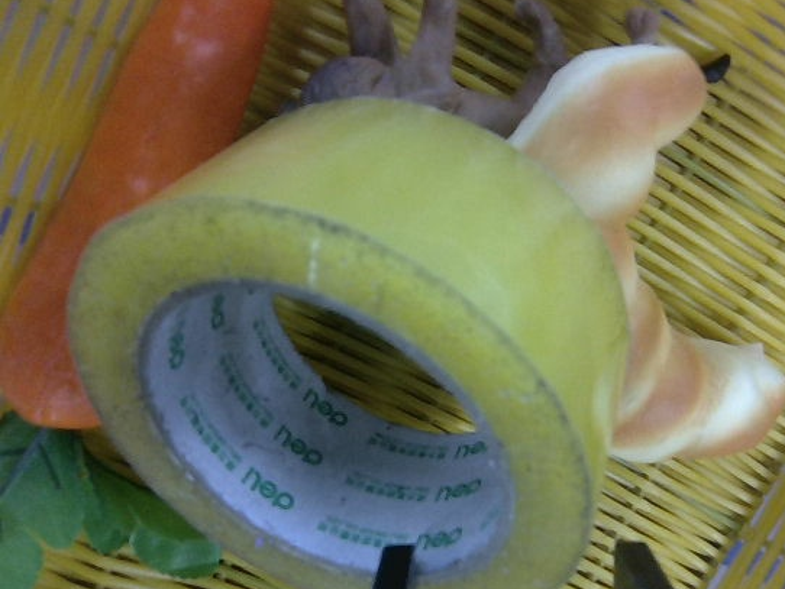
[request] Compute the norm of the vector from the carrot at pixel (175, 103) to the yellow tape roll at pixel (391, 226).
A: 0.16 m B: 0.09 m
[reply] B: 0.09 m
[request] Does the width of the yellow tape roll at pixel (391, 226) exceed 0.21 m?
A: No B: Yes
[reply] A: No
[request] I'm trying to tell which is farther from the camera, the pale bread-like toy at pixel (700, 397) or the yellow tape roll at pixel (391, 226).
A: the pale bread-like toy B: the yellow tape roll
[reply] A: the pale bread-like toy
[request] distance camera the carrot at pixel (175, 103)
A: 0.16 m B: 0.10 m
[reply] A: 0.16 m
